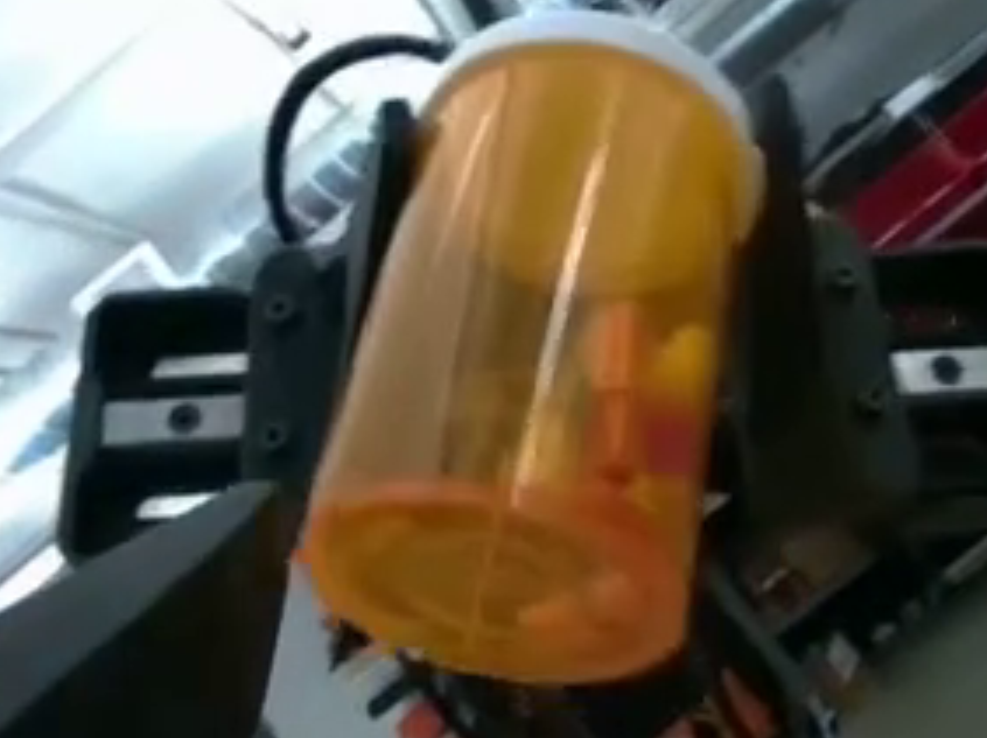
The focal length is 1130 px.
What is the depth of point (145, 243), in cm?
413.5
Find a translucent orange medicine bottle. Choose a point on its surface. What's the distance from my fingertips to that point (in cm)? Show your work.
Where the fingertips would meet: at (648, 525), depth: about 10.9 cm
Translucent orange medicine bottle: at (502, 547), depth: about 10.9 cm
Forward = object depth - fingertip depth = 10.9 - 10.9 = 0.0 cm
Right of the fingertips: about -1.4 cm
Down from the fingertips: about 0.2 cm
Distance = sqrt(forward^2 + right^2 + down^2) = sqrt(0.0^2 + (-1.4)^2 + 0.2^2) = 1.4 cm
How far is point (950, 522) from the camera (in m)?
0.201
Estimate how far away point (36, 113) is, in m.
3.216
